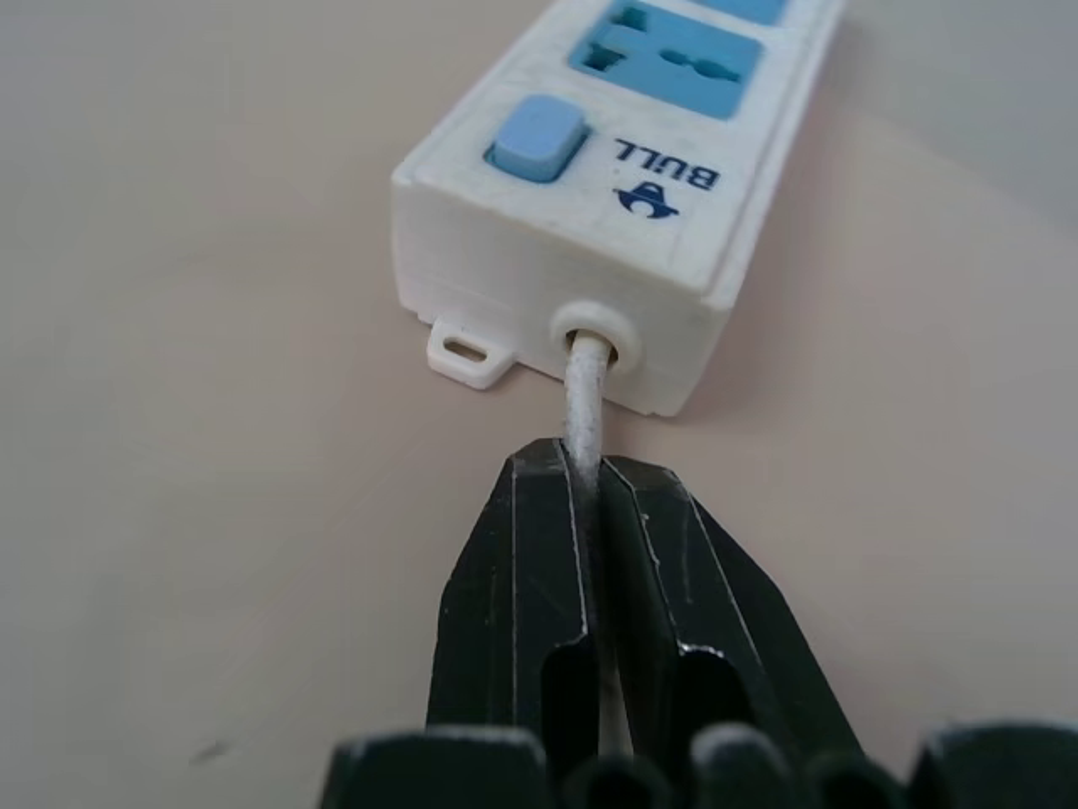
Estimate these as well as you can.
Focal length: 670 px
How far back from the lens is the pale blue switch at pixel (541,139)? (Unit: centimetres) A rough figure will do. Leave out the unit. 11
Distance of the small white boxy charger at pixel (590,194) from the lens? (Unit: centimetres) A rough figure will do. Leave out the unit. 11
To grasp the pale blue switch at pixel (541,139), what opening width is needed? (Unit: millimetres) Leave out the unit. 13
